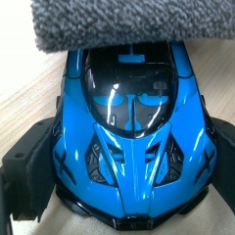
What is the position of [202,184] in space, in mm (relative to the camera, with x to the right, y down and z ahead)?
(31, 24, 78)

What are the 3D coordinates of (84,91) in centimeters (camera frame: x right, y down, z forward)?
(-1.4, -1.1, 8.8)

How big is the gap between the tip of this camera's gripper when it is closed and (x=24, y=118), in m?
0.057

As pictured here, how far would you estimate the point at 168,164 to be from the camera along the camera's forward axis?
7.6cm

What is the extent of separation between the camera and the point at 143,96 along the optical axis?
86mm

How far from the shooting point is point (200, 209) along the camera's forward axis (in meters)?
0.096

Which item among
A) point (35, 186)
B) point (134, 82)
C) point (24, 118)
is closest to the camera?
point (35, 186)

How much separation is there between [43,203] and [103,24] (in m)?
0.067

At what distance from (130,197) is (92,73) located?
50 millimetres

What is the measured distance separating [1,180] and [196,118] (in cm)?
6.8

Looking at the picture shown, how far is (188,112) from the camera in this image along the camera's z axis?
0.275 feet

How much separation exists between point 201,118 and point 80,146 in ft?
0.153

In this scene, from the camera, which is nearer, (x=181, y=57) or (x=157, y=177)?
(x=157, y=177)

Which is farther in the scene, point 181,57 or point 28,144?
point 181,57

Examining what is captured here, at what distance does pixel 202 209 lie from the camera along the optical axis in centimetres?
9.6

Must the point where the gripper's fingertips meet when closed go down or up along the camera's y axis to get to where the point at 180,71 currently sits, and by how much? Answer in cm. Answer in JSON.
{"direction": "up", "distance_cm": 2.8}

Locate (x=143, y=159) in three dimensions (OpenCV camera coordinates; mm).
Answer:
(9, 15, 76)

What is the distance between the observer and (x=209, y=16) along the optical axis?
0.088 meters

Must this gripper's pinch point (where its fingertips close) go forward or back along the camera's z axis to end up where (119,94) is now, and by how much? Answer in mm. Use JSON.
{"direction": "back", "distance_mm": 29}

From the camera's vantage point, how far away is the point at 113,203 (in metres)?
0.073

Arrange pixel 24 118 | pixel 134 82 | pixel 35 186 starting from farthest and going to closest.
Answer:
pixel 24 118 > pixel 134 82 > pixel 35 186

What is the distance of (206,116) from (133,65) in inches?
1.37

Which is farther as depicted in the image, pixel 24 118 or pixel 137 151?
pixel 24 118

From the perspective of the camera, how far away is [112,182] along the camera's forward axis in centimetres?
7.4

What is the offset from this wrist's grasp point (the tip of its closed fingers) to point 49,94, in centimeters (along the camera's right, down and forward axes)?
(-4.6, -2.1, 1.1)

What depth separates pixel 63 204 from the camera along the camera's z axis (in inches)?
3.71

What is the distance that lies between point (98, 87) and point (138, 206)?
0.047 m
